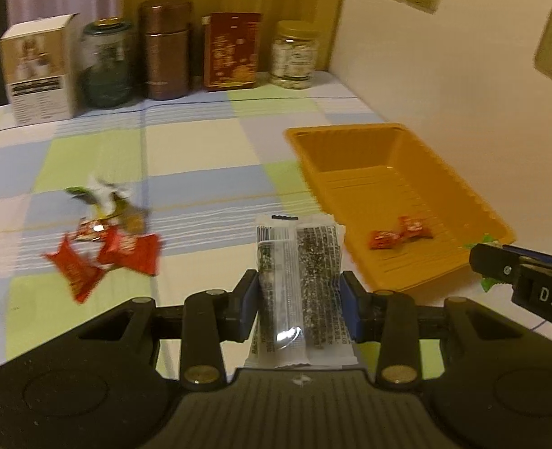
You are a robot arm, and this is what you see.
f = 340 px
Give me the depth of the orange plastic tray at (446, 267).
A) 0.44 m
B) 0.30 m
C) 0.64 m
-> B)
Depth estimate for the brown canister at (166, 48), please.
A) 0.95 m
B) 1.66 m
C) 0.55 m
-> C)
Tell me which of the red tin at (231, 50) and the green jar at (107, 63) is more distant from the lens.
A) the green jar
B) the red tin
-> B)
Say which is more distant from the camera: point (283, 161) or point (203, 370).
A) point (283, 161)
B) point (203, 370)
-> A)
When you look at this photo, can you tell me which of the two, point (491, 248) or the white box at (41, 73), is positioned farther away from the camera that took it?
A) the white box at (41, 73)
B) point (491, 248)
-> A)
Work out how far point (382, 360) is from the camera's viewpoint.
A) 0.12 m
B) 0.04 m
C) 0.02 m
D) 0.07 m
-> D)
